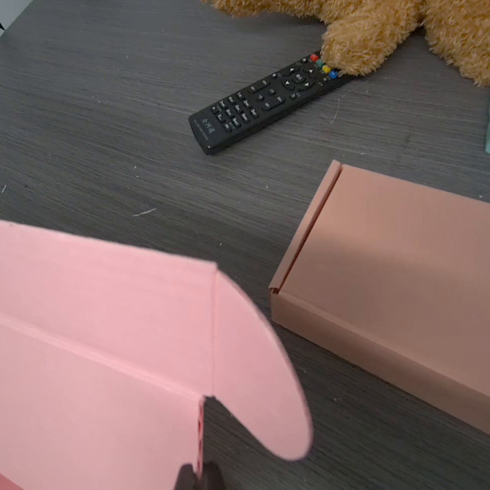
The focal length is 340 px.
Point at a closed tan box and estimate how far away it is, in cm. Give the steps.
Pixel: (453, 306)
Endpoints: (420, 399), (473, 199)
Size in pixels = √((473 - 420)² + (399 - 199)²) = 207 px
True size ≈ 11.3 cm
Distance from the camera = focal length × true size / size in pixels = 340 × 11.3 / 207 = 18.6 cm
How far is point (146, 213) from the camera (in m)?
0.313
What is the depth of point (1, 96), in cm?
46.5
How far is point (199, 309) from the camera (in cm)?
8.2
